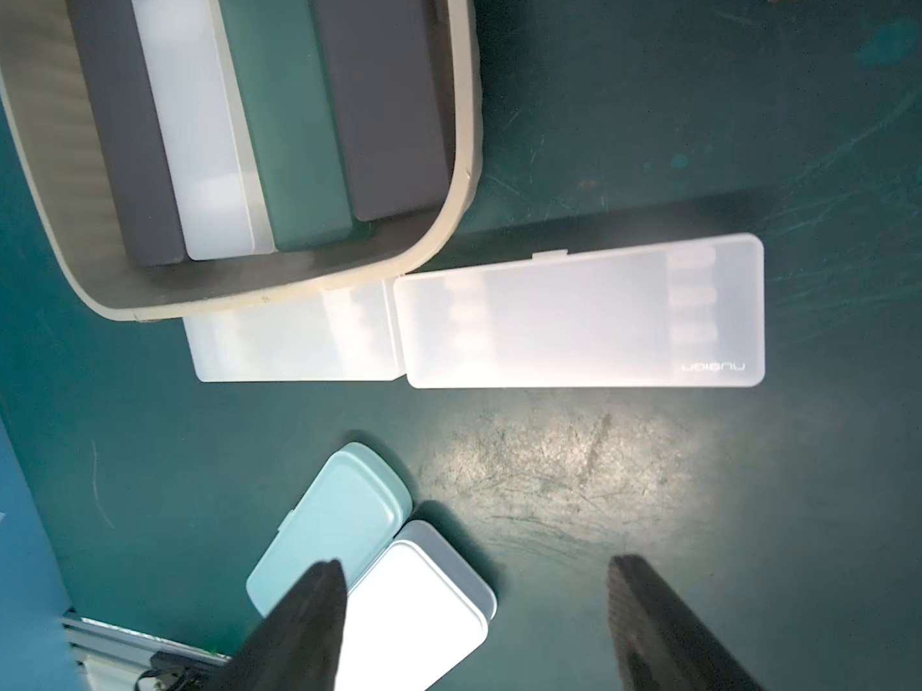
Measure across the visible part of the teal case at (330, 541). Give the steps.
True size ≈ 7.7 cm
Opposite edges: (290, 512), (366, 568)
Size in pixels = √((366 - 290)² + (568 - 512)²) = 94 px
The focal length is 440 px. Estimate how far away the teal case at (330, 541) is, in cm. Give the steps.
Depth = focal length · true size / size in pixels = 440 · 7.7 / 94 = 36.0 cm
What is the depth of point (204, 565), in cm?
44.5
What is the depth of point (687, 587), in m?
0.262
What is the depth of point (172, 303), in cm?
28.9
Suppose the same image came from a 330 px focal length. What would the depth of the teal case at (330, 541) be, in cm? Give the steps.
Depth = focal length · true size / size in pixels = 330 · 7.7 / 94 = 27.0 cm
